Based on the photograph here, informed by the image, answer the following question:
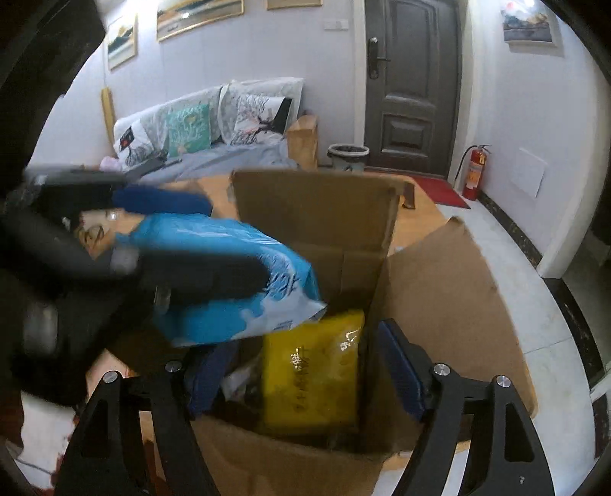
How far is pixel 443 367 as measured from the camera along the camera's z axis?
6.8 centimetres

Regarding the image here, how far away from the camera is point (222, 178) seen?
66.9 centimetres

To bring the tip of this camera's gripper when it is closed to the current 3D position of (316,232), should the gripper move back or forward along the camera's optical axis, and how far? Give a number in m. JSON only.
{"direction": "forward", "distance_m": 0.063}

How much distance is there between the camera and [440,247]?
147mm

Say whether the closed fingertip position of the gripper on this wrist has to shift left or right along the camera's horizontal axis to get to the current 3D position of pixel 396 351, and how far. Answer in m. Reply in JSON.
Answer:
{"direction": "right", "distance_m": 0.036}

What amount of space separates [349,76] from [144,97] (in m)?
1.743

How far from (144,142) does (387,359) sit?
7.173ft

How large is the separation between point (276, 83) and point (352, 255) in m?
1.645

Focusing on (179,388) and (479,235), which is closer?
(179,388)

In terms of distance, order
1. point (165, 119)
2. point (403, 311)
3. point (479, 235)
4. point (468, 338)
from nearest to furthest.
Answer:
point (468, 338) → point (403, 311) → point (479, 235) → point (165, 119)

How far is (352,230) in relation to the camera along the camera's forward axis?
0.599ft

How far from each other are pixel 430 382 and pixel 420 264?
4.15 inches

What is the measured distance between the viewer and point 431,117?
5.131ft

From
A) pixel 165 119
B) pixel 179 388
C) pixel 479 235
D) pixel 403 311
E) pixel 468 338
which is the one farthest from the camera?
pixel 165 119

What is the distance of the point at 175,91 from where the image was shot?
1336 mm

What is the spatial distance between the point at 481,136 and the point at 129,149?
2.971 metres

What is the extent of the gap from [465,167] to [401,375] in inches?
86.38

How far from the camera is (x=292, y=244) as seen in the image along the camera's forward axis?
0.205m

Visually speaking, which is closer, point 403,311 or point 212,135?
point 403,311

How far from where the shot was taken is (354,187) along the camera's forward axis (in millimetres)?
158

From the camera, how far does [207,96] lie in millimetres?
1315

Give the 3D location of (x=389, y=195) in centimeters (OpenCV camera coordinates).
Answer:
(6.0, -4.6, 15.5)

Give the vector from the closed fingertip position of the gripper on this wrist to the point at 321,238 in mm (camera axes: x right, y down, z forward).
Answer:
(13, -55, 65)

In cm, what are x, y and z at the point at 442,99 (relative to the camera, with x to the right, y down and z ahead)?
(120.4, -141.4, 142.6)

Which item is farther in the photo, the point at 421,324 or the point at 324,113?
the point at 324,113

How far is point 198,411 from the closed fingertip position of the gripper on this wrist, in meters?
0.079

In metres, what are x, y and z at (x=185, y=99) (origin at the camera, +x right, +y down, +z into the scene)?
(-0.917, -1.233, 1.315)
